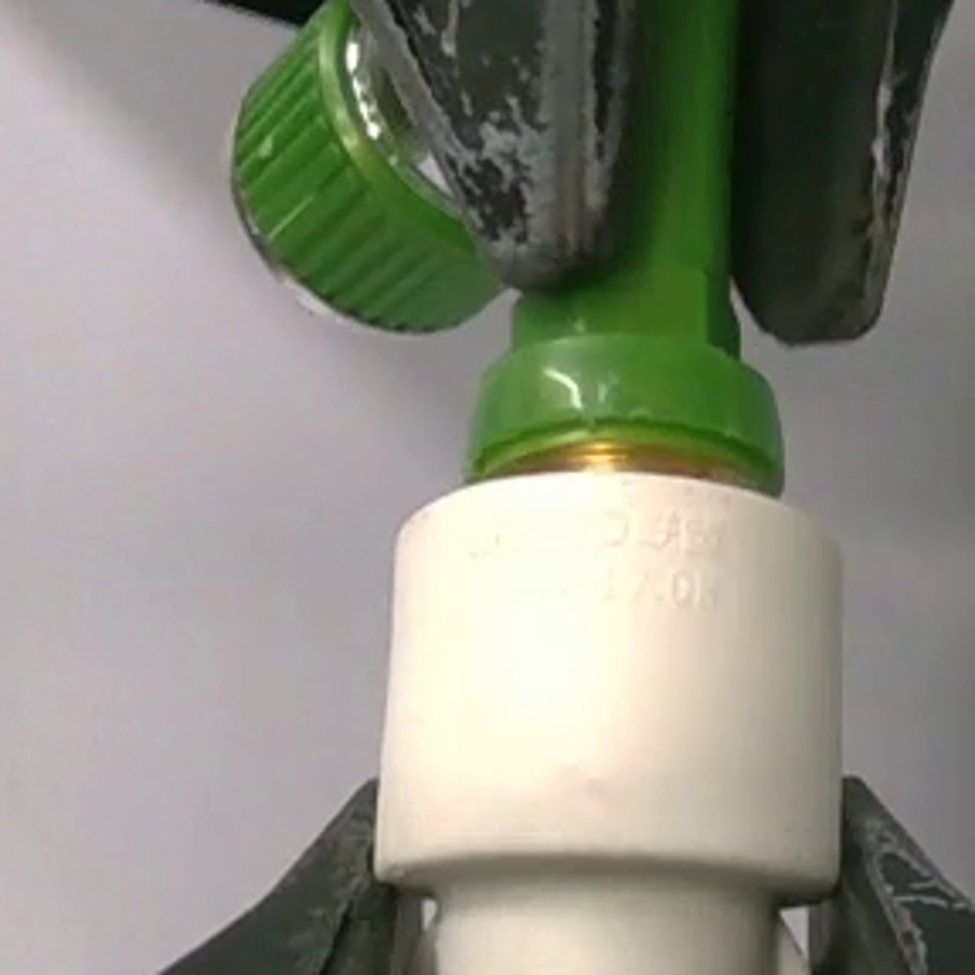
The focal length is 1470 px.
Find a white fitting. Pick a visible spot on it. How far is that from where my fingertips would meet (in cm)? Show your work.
Where the fingertips would meet: at (635, 792), depth ≈ 14.9 cm
White fitting: at (613, 616), depth ≈ 10.6 cm
Ahead = object depth - fingertip depth = 10.6 - 14.9 = -4.3 cm
Right of the fingertips ≈ -0.1 cm
Down from the fingertips ≈ -1.8 cm
Distance = √(ahead² + right² + down²) = √((-4.3)² + (-0.1)² + (-1.8)²) = 4.7 cm
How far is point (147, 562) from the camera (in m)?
0.660
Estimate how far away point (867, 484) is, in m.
0.784
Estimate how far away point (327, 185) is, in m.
0.163
